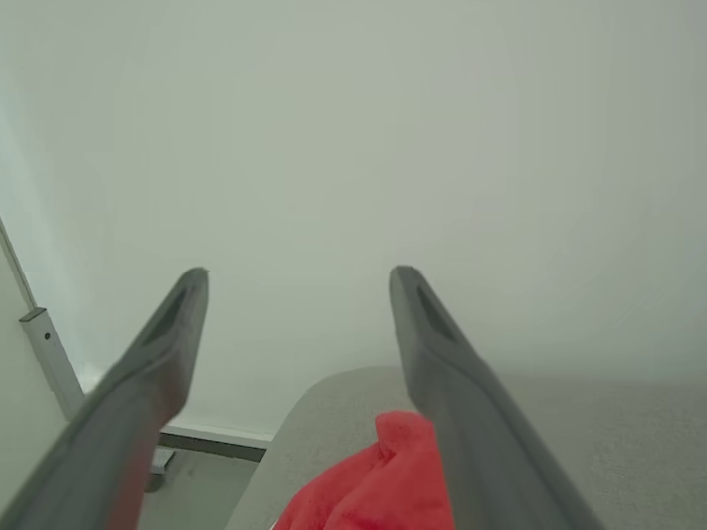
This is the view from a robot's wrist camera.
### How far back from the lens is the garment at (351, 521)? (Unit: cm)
About 31.1 centimeters.

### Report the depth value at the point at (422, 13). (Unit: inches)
Estimated at 19.6 inches.

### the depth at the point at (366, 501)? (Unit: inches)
Maybe 12.3 inches.

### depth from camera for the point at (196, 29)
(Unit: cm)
54.5 centimeters or so.

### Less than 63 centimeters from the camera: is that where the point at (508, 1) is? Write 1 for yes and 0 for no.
1

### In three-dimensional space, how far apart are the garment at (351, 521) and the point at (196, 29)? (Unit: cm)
roughly 56.2 centimeters

